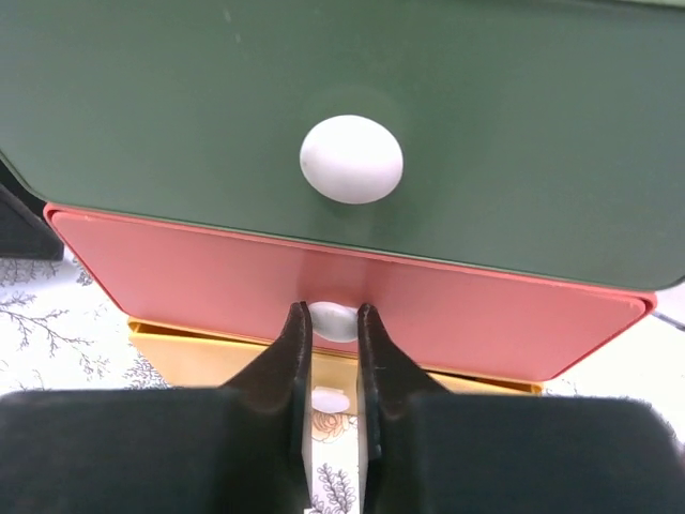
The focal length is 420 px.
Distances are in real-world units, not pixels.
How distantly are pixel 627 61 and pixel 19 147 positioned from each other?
0.135m

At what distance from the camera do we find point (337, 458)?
22.6 cm

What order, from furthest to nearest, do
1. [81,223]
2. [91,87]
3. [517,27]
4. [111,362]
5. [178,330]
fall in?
[111,362] → [178,330] → [81,223] → [91,87] → [517,27]

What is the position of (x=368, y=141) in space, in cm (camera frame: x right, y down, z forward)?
(0.5, -2.5, 8.7)

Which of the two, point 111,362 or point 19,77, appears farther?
point 111,362

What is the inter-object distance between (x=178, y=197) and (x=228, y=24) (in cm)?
5.0

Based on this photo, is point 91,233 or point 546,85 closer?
point 546,85

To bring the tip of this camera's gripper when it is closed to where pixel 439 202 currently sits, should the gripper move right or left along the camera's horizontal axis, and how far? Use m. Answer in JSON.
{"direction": "right", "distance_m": 0.024}

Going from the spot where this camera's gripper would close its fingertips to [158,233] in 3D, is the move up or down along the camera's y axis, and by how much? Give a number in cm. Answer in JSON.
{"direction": "up", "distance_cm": 2.7}

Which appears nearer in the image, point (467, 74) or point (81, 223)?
point (467, 74)

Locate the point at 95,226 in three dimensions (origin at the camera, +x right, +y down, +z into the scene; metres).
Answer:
(-0.074, -0.011, 0.125)

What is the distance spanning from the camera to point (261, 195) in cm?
10.6

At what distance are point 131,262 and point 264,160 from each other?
71 mm

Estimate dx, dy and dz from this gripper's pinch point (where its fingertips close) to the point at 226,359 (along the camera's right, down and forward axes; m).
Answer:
(-0.050, 0.024, 0.035)

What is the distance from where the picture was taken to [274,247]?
12.2cm

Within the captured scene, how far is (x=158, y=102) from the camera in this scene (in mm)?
89

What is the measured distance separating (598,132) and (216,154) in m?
0.081

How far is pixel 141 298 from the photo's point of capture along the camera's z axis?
0.158 meters

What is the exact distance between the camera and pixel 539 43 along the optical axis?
0.070m

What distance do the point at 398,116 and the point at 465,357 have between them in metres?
0.107

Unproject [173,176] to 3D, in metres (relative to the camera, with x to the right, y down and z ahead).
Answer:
(-0.043, -0.022, 0.105)

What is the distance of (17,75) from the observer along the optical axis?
89mm

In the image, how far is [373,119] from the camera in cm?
8.5

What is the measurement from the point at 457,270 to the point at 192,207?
2.97 inches

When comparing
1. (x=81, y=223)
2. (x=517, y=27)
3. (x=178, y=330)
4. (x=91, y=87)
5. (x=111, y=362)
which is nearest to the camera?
(x=517, y=27)

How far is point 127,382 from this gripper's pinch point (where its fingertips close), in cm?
16.4

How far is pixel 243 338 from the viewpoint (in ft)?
0.570
